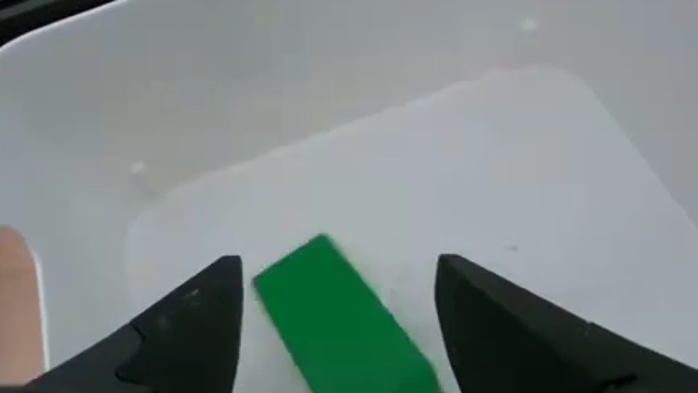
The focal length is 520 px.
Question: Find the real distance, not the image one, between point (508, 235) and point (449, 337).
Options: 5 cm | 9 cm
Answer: 9 cm

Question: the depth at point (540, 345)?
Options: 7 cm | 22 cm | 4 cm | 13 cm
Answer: 7 cm

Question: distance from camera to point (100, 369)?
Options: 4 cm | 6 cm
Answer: 6 cm

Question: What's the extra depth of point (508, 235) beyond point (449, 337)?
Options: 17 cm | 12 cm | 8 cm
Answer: 8 cm

